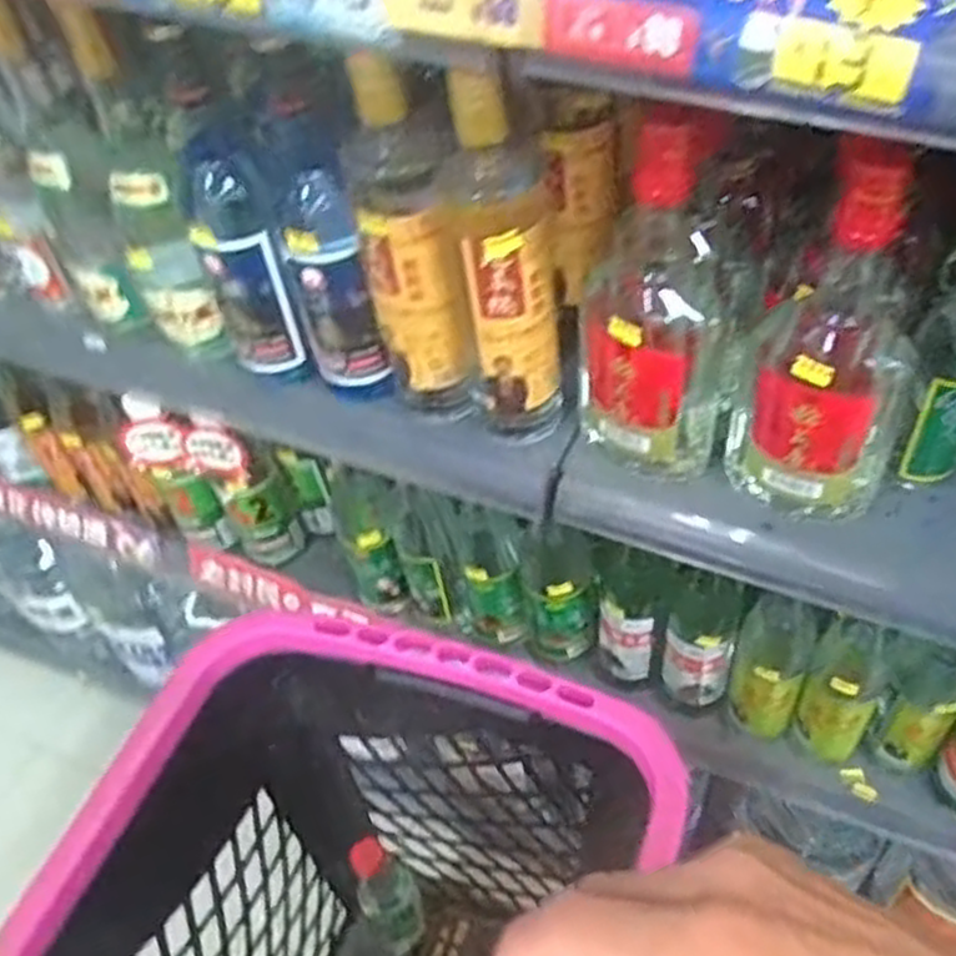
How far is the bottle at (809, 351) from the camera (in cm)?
58.9
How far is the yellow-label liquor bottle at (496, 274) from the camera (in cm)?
63.1
